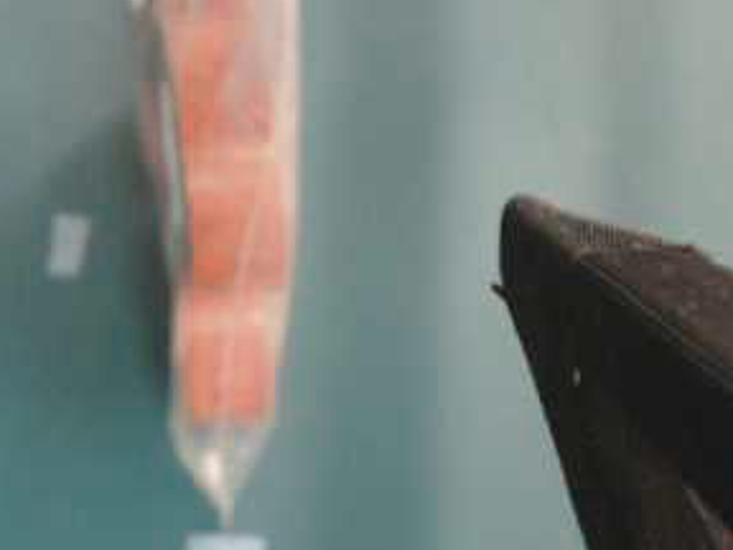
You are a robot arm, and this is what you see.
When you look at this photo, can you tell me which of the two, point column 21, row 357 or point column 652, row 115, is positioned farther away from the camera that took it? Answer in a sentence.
The more distant is point column 652, row 115.
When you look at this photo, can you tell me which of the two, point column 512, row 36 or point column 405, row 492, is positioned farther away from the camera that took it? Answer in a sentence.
The more distant is point column 512, row 36.
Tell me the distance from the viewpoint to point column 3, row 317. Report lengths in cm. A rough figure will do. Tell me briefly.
Somewhere near 38 cm.
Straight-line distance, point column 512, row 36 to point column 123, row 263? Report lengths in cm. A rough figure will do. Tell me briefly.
Roughly 13 cm.
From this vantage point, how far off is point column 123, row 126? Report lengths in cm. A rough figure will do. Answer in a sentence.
It's roughly 41 cm from the lens.
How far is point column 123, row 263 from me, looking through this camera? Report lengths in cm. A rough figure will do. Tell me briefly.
Estimated at 39 cm.
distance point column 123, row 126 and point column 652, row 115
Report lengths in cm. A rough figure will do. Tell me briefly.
Estimated: 14 cm.
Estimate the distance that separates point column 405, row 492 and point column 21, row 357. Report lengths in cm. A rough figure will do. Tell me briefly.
Roughly 9 cm.
